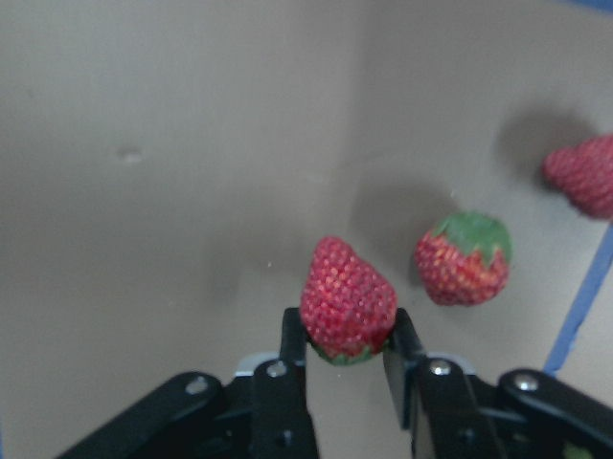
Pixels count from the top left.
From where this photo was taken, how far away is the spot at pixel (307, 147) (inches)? 5.9 in
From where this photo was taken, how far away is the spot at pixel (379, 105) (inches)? 5.9 in
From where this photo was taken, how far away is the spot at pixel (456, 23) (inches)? 5.6 in
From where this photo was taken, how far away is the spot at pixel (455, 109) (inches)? 6.1 in
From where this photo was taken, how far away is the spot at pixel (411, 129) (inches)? 6.1 in
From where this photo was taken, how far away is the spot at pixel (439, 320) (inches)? 7.4 in
